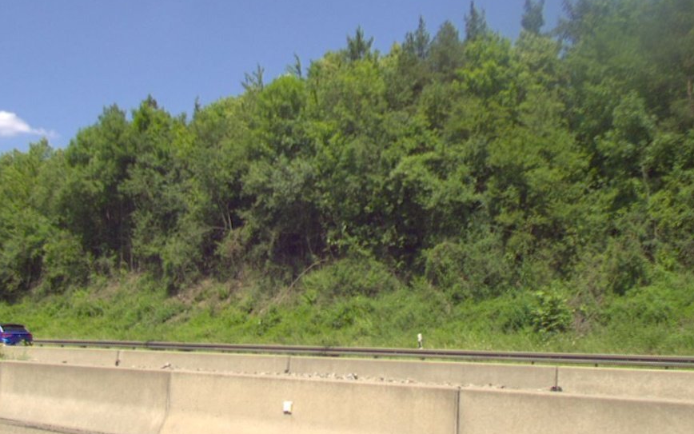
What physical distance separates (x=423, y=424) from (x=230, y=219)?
149ft

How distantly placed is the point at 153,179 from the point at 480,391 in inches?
1800

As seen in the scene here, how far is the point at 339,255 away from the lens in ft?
144

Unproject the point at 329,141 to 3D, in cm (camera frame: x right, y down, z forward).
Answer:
(-112, -414, 4601)

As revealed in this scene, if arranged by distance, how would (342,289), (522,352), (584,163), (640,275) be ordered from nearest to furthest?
(522,352)
(640,275)
(584,163)
(342,289)

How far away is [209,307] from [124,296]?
979 cm

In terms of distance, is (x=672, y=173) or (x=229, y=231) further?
(x=229, y=231)

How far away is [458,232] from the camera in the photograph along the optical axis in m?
38.4

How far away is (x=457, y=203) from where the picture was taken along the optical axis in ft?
123

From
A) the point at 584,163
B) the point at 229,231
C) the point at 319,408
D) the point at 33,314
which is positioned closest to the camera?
the point at 319,408

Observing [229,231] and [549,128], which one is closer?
[549,128]

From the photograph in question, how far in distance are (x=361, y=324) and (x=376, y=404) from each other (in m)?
30.7

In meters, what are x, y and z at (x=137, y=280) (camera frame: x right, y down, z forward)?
(-14.05, 4.12, 52.26)

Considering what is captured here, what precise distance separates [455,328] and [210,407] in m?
27.2

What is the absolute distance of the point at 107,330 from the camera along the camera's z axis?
47.0 meters

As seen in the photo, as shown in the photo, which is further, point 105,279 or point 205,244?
point 105,279

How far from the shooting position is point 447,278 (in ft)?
123

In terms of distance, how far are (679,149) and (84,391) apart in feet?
104

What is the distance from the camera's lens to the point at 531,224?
36054 millimetres

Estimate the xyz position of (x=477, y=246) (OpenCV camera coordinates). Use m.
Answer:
(5.83, 1.37, 37.36)

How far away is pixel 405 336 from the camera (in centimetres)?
3550

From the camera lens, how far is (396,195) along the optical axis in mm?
38929

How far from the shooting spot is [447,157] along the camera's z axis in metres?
39.3
